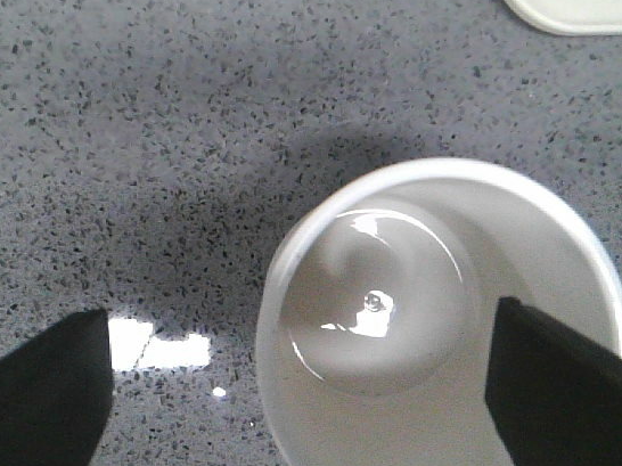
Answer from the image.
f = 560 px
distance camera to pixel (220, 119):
8.4 in
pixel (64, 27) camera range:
8.2 in
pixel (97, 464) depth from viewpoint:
8.3 in
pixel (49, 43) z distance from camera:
8.2 in
